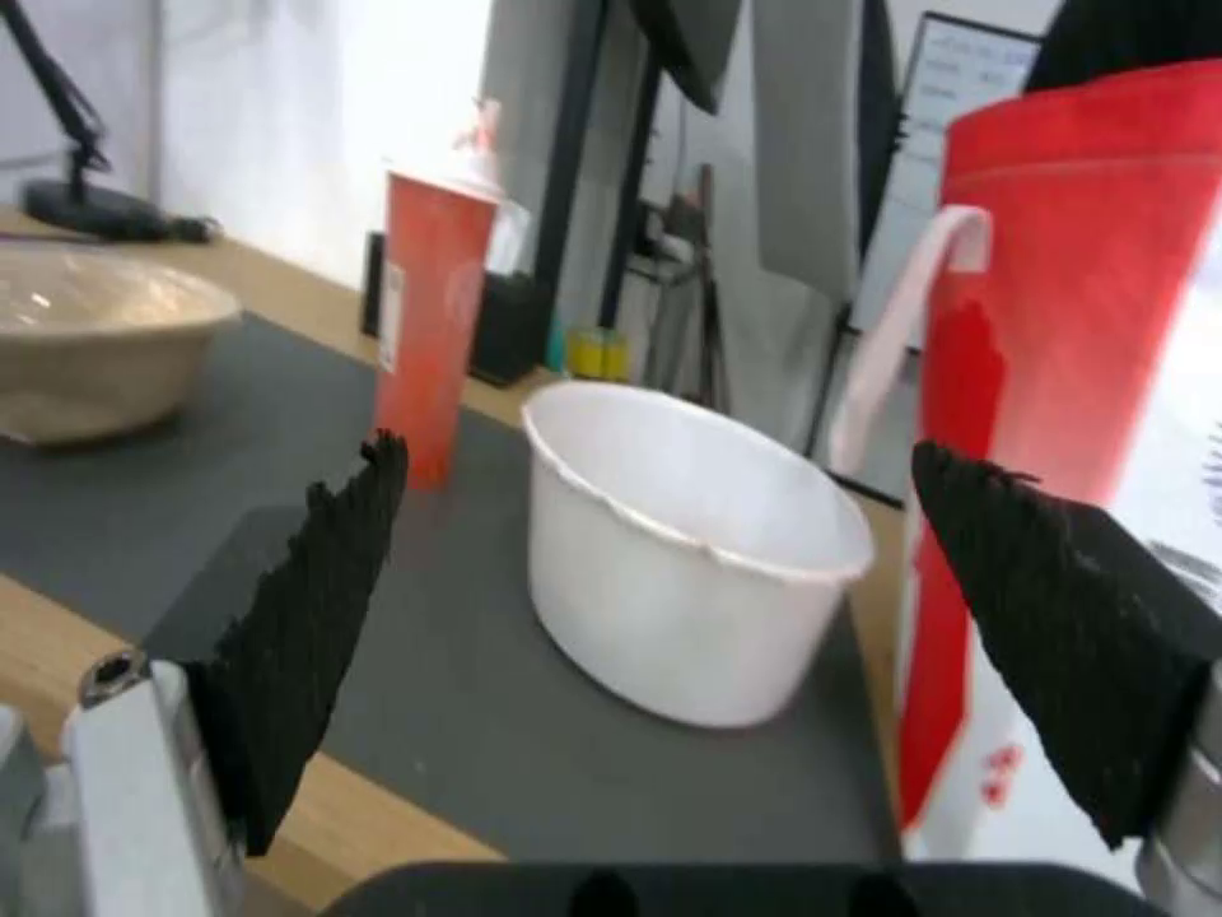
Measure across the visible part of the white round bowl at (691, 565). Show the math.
True size ≈ 18.5 cm
Endpoints: (530, 470), (820, 642)
Size in pixels = √((820 − 530)² + (642 − 470)²) = 337 px
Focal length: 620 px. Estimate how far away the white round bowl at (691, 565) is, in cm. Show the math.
Depth = focal length × true size ÷ size in pixels = 620 × 18.5 ÷ 337 = 34.0 cm
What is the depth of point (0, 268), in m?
0.421
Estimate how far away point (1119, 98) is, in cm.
24.1
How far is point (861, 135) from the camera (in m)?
1.649
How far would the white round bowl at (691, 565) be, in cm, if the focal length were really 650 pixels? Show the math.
Depth = focal length × true size ÷ size in pixels = 650 × 18.5 ÷ 337 = 35.7 cm
